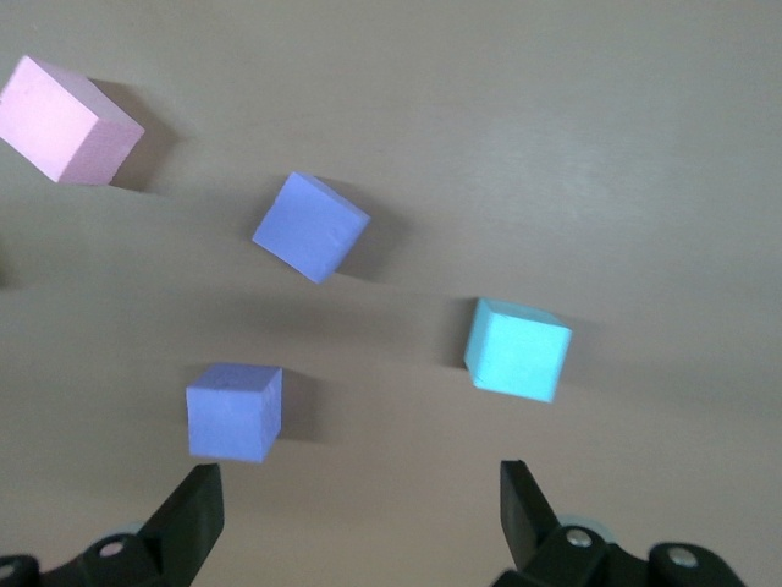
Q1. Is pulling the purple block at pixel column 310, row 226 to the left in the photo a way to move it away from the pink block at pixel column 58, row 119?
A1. No.

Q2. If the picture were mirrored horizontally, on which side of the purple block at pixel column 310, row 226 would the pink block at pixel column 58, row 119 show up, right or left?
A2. Right.

